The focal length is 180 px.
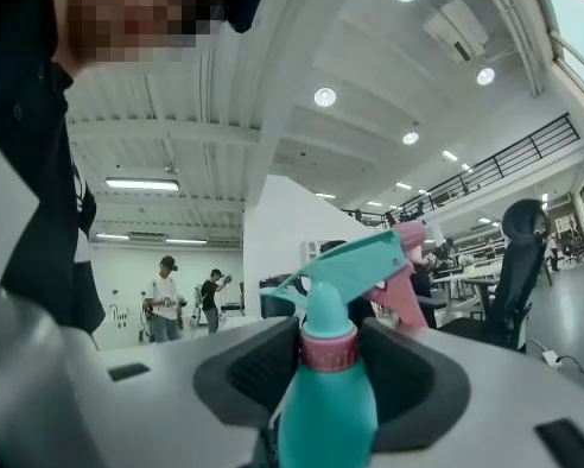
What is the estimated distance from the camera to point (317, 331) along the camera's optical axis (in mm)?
98

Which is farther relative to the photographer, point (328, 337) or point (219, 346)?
point (328, 337)

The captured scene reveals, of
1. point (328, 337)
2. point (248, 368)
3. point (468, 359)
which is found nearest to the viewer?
point (468, 359)

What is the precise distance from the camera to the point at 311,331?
0.100 m

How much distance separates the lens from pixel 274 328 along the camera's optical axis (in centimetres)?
9.0

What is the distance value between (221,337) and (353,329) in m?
0.073

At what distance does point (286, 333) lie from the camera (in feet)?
0.308

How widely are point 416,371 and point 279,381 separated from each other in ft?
0.225

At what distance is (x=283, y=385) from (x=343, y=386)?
3.5 centimetres

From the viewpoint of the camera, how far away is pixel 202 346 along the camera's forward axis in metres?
0.065

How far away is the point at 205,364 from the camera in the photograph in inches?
2.17

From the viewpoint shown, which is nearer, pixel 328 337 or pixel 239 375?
pixel 239 375

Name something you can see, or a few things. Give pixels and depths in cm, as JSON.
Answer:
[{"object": "pink plastic collar", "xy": [329, 348], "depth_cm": 9.1}]

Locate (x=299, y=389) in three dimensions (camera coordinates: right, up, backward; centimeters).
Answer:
(0.0, -9.8, -9.4)

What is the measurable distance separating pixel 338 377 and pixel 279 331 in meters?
0.045

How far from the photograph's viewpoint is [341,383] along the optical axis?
3.32 inches

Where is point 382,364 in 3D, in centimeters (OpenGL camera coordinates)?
(4.3, -6.7, -7.2)

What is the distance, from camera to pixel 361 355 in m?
0.092
